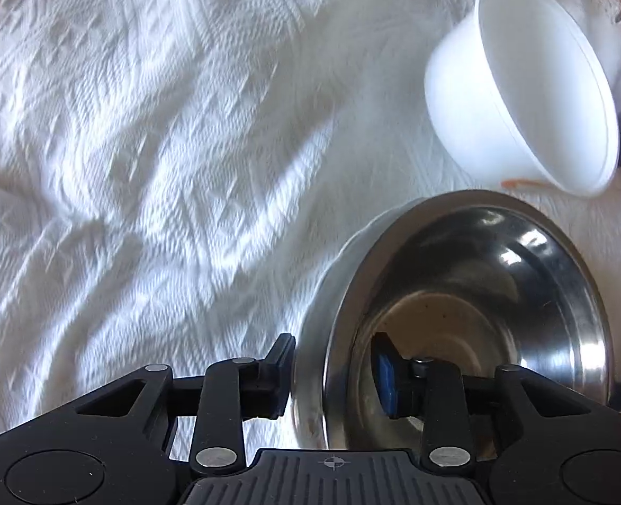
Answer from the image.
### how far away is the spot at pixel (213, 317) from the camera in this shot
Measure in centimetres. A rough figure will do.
roughly 17 cm

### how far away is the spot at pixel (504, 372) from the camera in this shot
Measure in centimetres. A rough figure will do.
roughly 9 cm

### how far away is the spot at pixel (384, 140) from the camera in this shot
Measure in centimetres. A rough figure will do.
roughly 22 cm

